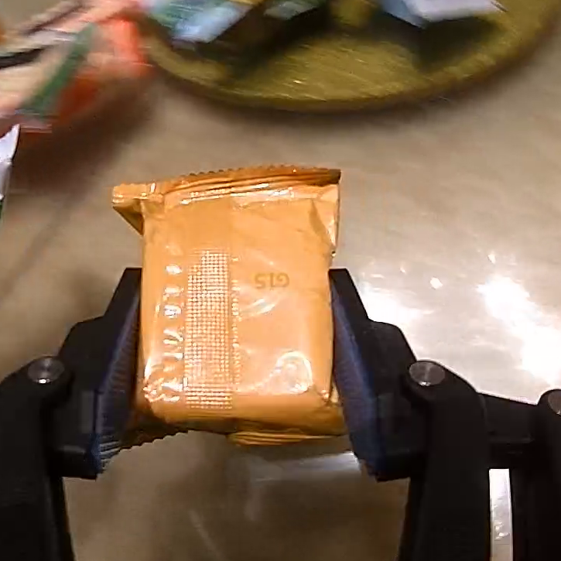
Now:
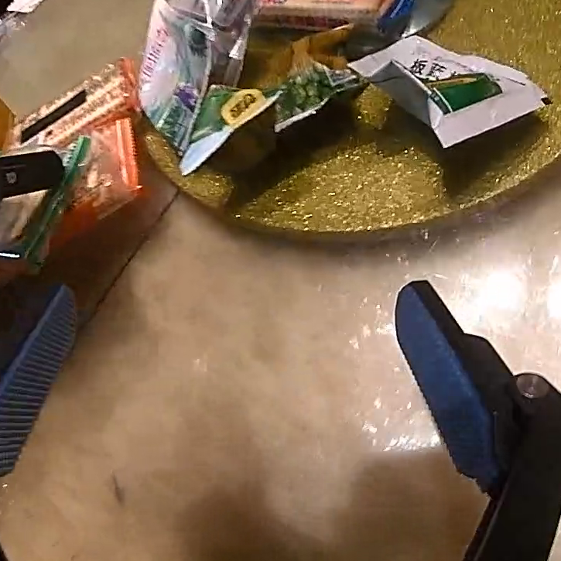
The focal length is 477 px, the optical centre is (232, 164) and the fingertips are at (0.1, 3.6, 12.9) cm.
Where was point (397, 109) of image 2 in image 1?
[376, 11]
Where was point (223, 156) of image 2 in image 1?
[228, 35]
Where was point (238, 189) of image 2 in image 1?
[232, 72]
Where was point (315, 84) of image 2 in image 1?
out of view
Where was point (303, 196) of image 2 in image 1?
[292, 74]
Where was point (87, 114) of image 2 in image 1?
[88, 14]
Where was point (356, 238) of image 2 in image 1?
[334, 107]
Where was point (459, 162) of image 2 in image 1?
[428, 53]
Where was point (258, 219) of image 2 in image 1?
[249, 92]
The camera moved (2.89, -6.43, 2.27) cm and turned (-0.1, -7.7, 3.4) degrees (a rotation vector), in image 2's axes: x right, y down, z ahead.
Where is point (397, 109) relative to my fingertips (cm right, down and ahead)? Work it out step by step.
In image 1: (376, 11)
Lens distortion: too large to triangulate
Depth by eye ≈ 22.1 cm
Right of the camera ≈ 8.0 cm
Down from the camera ≈ -2.7 cm
Offset = (right, down, depth) - fingertips = (8.0, -2.7, 22.1) - (0.1, 3.6, 12.9) = (7.9, -6.3, 9.2) cm
Between the fingers? no
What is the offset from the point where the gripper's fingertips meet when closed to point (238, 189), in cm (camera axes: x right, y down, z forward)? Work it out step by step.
In image 1: (232, 72)
Lens distortion: small
Corrected for the turn = (232, 72) rotated by (0.1, 7.7, -3.4) degrees = (291, 69)
Shift in y = 69 - 189 = -120 px
Pixels from centre = 69 - 164 = -95 px
Depth = (focal length × move down - pixels from centre × move ahead) / shift = (477 × (-6.43) - (-95) × 2.27) / (-120) = (-3067.11 - (-215.65)) / (-120) = -2851.46 / (-120) = 23.8 cm
Right of the camera = (x - centre x) × depth / focal length = (238 - 232) × 23.8 / 477 = 0.3 cm
Down from the camera = (y - centre y) × depth / focal length = (189 - 164) × 23.8 / 477 = 1.2 cm
Offset = (right, down, depth) - fingertips = (0.3, 1.2, 23.8) - (0.1, 3.6, 12.9) = (0.2, -2.4, 10.9) cm
Between the fingers? no
